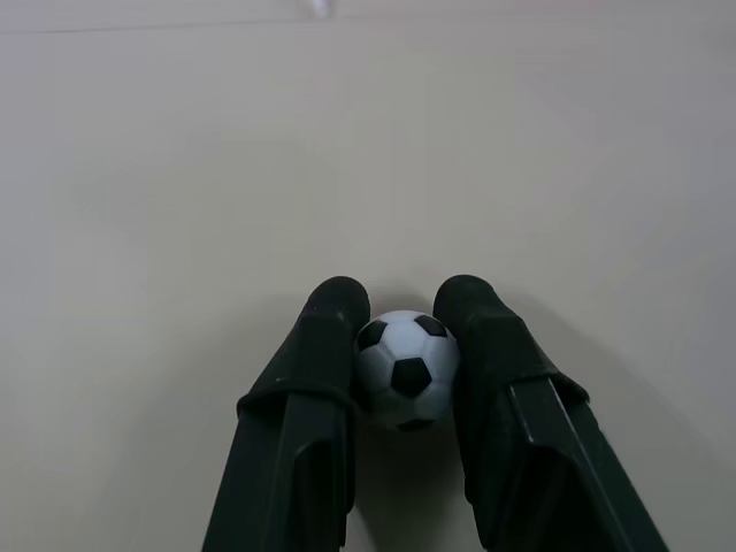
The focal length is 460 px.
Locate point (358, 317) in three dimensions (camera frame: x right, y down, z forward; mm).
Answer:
(-2, 7, 84)

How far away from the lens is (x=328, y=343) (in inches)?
2.69

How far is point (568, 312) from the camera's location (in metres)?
0.106

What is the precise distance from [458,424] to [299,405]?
0.110 ft

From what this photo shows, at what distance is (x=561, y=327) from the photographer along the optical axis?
0.104 metres

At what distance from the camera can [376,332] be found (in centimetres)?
7.9

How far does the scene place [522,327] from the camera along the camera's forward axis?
7.2 centimetres

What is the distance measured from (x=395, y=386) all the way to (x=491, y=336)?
0.058 feet

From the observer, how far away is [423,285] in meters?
0.109

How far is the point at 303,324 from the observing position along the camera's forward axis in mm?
73

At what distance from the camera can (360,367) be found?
7.8 centimetres

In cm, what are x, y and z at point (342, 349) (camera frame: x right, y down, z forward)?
(-0.4, 1.1, 6.8)

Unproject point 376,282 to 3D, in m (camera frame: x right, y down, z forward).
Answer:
(0.002, 0.001, 0.108)

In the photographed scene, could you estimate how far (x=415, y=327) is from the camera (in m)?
0.078
